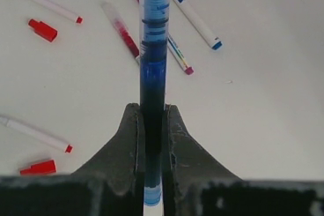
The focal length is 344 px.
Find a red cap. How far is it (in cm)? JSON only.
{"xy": [42, 29], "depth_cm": 40.2}
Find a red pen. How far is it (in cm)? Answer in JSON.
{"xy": [122, 29], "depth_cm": 44.0}
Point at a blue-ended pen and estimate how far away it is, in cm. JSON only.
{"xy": [194, 22], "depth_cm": 47.5}
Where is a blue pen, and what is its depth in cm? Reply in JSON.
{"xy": [155, 25], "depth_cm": 11.1}
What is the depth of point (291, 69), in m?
0.497
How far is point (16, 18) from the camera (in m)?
0.407
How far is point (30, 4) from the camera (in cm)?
42.0
